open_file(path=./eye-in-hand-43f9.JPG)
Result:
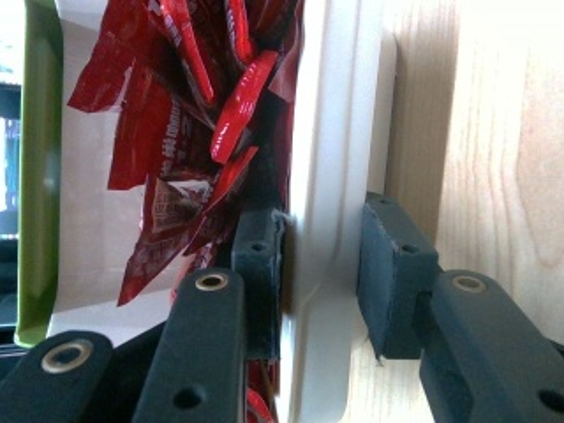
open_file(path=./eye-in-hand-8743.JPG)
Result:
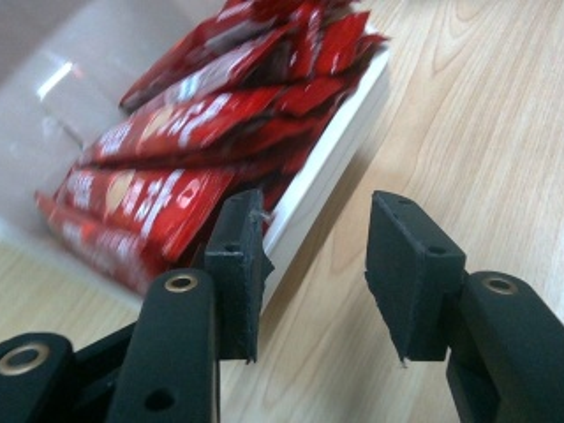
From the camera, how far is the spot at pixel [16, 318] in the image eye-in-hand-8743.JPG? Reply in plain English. Roughly 22.1 cm from the viewpoint.
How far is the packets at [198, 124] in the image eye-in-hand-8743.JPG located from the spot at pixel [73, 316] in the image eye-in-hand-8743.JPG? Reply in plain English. Approximately 14.9 cm.
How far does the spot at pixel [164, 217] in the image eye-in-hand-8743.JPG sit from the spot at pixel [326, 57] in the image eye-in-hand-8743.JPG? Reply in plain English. Approximately 7.4 cm.
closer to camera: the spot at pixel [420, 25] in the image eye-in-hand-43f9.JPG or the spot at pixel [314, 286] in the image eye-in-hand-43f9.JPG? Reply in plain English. Pretty sure it's the spot at pixel [314, 286] in the image eye-in-hand-43f9.JPG.
